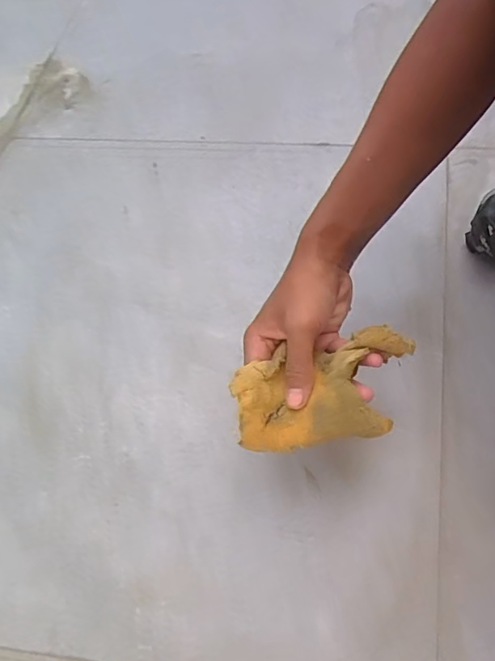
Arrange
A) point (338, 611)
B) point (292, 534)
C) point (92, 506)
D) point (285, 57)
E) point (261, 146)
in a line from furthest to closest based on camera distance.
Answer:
1. point (285, 57)
2. point (261, 146)
3. point (92, 506)
4. point (292, 534)
5. point (338, 611)

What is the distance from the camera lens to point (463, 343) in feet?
1.498

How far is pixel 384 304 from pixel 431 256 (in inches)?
3.22

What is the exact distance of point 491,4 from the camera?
1.105 ft

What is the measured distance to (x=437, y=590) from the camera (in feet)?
1.162

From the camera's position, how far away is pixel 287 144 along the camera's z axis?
654mm

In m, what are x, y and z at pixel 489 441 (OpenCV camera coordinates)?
(0.223, 0.102, 0.401)

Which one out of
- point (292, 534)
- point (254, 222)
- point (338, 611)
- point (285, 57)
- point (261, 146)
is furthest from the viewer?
point (285, 57)

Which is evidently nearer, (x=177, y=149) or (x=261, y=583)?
(x=261, y=583)

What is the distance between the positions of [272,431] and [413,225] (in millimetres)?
325

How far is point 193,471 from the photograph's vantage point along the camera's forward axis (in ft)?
1.482

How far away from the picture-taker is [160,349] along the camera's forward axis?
1.730 ft

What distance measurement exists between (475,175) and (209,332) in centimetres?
36.7

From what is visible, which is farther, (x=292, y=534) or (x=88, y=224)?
(x=88, y=224)

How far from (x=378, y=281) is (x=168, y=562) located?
0.352 m

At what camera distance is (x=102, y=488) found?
46.1 cm

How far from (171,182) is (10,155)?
228 mm

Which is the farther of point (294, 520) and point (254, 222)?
point (254, 222)

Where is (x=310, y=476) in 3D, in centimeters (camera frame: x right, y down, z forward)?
(5.9, 13.5, 42.3)

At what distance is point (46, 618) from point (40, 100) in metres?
0.673

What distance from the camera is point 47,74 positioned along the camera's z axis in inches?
31.27

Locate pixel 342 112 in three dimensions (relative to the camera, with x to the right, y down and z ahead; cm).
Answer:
(13.3, -28.4, 66.3)

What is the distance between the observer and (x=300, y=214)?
1.939ft
